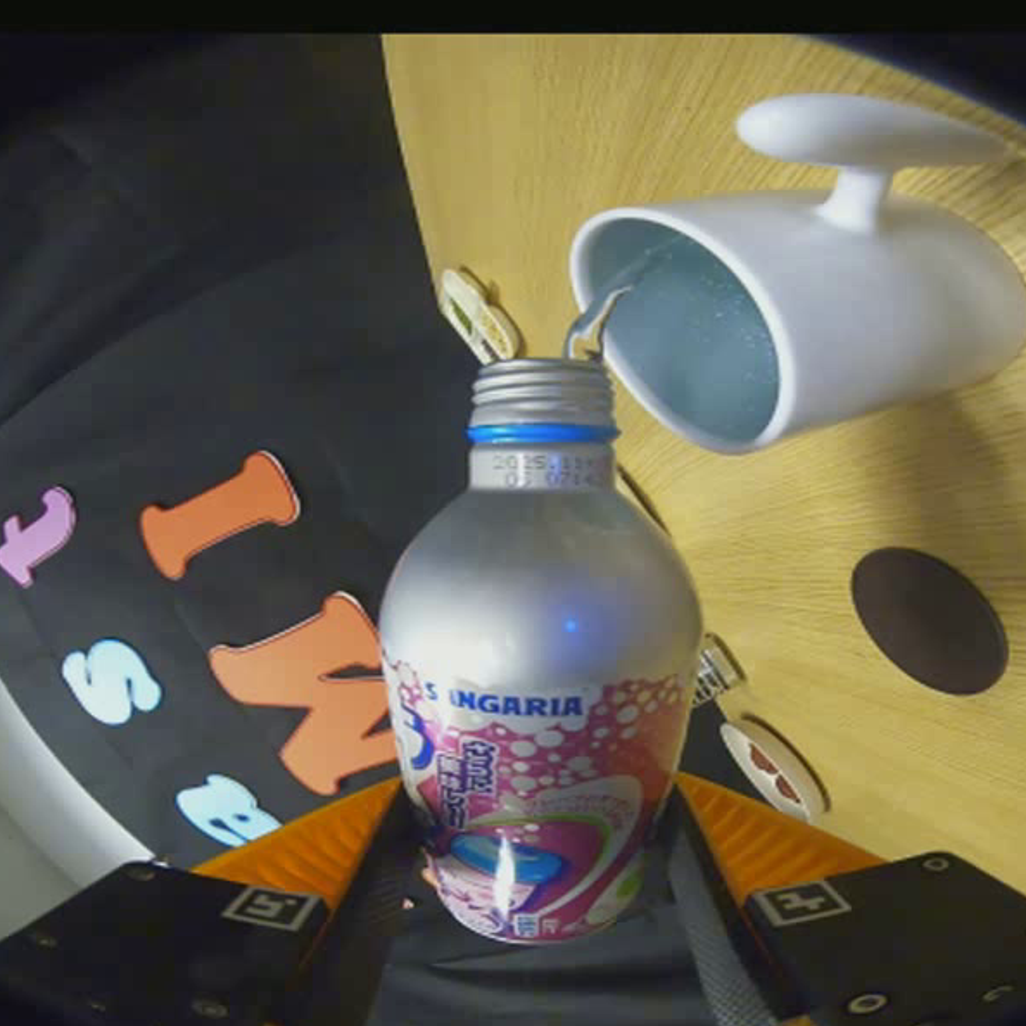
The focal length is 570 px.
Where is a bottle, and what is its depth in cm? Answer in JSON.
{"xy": [541, 626], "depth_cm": 9.0}
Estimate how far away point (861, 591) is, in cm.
23.9
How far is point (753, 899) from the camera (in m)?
0.074
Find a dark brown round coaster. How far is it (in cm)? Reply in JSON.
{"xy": [924, 608], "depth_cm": 19.7}
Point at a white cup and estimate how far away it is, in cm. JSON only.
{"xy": [824, 306], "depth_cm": 8.4}
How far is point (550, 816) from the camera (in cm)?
10.2
